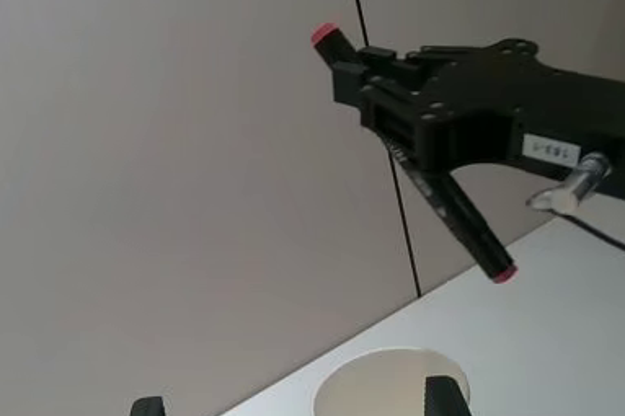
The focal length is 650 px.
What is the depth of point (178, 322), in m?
0.516
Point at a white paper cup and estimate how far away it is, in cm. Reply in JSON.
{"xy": [367, 407], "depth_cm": 38.4}
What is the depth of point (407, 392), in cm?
38.3
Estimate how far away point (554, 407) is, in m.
0.458
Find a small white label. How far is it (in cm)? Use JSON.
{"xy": [545, 149], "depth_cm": 23.0}
